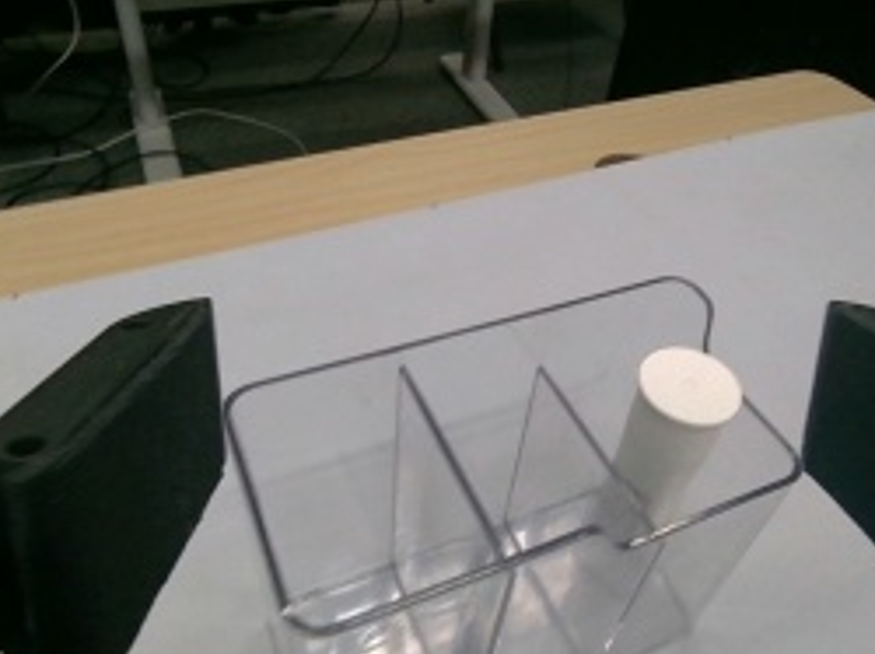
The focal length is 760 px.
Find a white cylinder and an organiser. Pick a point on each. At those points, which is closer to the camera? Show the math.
White cylinder: pixel (691, 393), depth ≈ 19.3 cm
Organiser: pixel (477, 571), depth ≈ 14.2 cm
Depths: 14.2 < 19.3
Closer: organiser
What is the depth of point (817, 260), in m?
0.390
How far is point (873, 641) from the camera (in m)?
0.247
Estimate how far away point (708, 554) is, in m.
0.193
